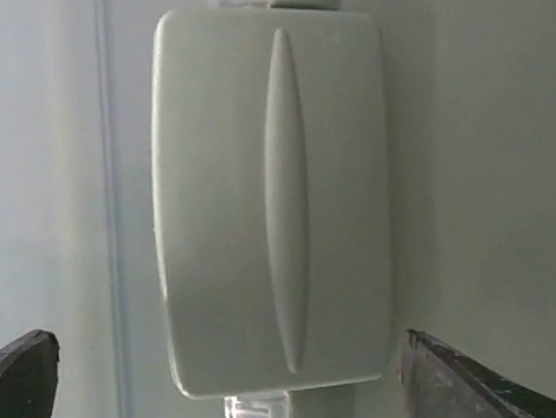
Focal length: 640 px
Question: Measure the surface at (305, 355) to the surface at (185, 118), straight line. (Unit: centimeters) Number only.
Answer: 5.7

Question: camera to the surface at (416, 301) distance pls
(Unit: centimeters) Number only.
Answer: 16.5

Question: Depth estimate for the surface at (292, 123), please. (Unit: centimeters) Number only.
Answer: 13.7

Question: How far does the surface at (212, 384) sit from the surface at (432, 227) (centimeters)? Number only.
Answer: 7.0

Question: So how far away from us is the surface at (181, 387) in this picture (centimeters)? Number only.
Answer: 13.5

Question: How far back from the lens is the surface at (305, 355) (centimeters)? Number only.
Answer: 14.0

